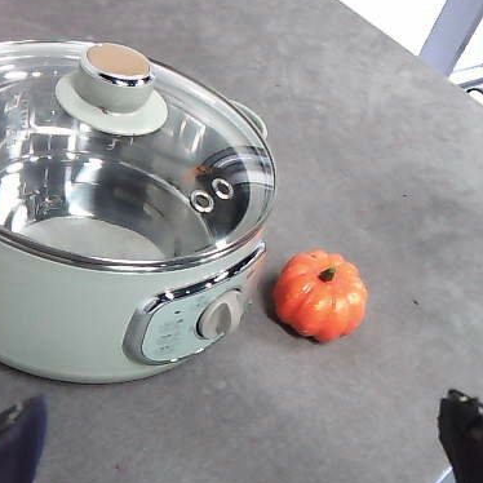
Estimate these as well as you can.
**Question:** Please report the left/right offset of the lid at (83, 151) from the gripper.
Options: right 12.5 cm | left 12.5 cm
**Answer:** left 12.5 cm

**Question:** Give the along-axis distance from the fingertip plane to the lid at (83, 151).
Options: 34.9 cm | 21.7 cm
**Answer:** 34.9 cm

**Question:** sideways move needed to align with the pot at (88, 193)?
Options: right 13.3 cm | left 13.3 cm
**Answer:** left 13.3 cm

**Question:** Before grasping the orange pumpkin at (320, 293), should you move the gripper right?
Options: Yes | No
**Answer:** Yes

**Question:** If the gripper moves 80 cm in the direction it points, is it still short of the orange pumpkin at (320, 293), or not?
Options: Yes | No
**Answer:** No

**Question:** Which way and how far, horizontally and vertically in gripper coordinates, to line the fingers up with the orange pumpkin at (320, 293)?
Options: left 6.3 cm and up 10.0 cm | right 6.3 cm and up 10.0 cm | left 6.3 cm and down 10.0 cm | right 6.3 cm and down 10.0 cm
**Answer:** right 6.3 cm and down 10.0 cm

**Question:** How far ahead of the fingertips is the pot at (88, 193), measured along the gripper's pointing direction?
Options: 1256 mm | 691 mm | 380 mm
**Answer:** 380 mm

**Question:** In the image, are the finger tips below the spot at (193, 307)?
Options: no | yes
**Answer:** yes

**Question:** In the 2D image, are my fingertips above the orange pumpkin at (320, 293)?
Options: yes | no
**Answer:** no

